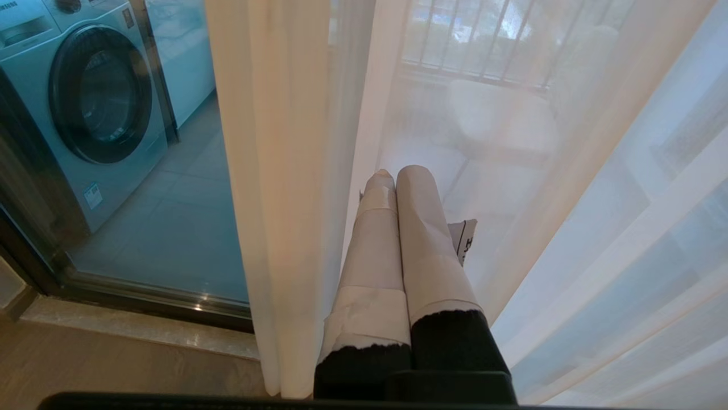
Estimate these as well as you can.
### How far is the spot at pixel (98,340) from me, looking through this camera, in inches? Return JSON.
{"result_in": 42.7}

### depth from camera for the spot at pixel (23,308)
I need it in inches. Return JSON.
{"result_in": 44.3}

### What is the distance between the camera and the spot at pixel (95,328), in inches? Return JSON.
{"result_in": 43.6}

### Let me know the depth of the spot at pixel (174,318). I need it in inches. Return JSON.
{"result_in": 45.1}

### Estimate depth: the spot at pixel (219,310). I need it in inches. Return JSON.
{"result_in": 43.9}

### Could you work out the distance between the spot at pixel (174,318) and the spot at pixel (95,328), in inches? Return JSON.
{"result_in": 9.0}

